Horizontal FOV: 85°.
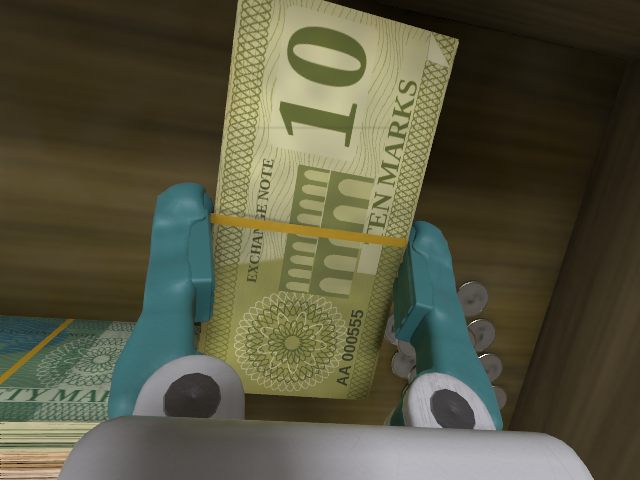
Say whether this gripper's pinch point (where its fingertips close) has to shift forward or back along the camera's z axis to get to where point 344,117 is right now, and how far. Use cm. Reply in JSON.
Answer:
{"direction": "back", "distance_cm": 2.1}

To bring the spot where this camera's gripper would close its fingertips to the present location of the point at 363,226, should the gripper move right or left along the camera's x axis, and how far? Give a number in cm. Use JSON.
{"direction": "right", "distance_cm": 1.8}

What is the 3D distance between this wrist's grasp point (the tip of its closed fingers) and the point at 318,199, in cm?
1.8

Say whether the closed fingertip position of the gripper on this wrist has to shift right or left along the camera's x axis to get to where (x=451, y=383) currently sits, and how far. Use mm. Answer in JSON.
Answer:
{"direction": "right", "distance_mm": 33}

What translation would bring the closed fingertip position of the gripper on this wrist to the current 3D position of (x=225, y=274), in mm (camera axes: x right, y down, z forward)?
(-26, 15, -13)

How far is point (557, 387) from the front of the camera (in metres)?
0.21

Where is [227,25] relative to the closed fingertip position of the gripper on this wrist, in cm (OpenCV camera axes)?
(-3.8, -9.4, 3.5)

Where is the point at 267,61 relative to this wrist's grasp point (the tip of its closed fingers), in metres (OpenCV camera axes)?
(-0.010, -0.045, -0.028)

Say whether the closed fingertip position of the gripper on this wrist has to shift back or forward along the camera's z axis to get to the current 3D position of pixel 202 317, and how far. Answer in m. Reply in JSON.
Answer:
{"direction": "back", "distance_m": 0.032}

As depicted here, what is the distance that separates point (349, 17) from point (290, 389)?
0.12 meters

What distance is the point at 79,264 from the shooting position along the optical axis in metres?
0.18

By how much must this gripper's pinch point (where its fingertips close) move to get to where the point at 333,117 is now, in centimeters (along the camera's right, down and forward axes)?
(0.8, -3.2, -2.1)

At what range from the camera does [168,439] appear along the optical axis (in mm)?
42

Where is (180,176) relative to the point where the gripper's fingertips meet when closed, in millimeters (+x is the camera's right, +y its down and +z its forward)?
(-65, -28, 49)

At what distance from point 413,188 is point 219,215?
6.1 centimetres

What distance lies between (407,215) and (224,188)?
0.190ft

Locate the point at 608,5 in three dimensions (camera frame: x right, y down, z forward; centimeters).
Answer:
(11.5, -9.3, 13.9)

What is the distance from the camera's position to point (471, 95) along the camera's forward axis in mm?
183

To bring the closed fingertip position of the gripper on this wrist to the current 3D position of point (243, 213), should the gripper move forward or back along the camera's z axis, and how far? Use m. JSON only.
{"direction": "back", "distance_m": 0.017}

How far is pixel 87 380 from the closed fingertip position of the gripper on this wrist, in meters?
0.11
